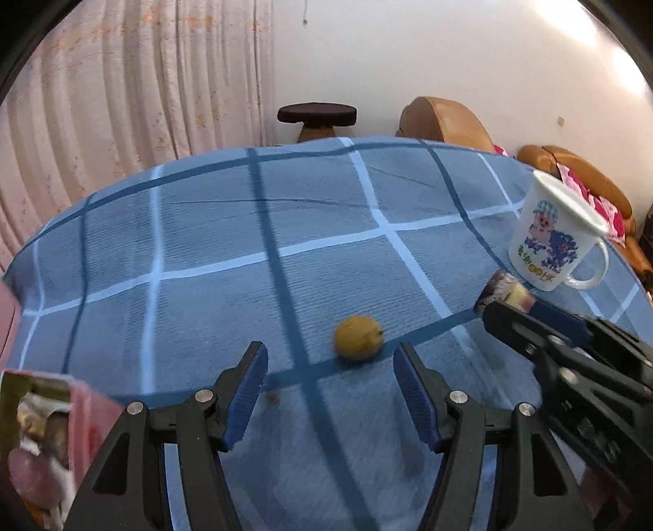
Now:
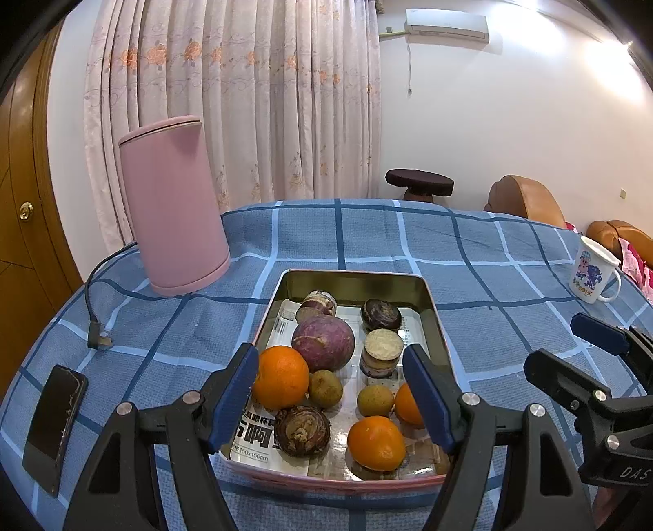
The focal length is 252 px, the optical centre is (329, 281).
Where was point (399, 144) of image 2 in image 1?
[294, 78]
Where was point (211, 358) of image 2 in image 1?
out of view
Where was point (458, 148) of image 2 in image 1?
[362, 74]
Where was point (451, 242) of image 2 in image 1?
[247, 213]
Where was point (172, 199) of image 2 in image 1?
out of view
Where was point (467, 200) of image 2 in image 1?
[375, 128]
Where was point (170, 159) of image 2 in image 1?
out of view
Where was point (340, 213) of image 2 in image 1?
[86, 219]
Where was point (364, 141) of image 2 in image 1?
[251, 81]
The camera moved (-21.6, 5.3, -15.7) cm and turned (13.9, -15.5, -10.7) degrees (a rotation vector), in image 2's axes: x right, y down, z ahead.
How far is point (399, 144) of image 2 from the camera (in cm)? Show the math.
In image 1: (294, 78)
Lens distortion: too large to triangulate
Depth ~ 224.5 cm
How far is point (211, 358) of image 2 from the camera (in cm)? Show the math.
In image 1: out of view, so can't triangulate
Depth ~ 21.5 cm
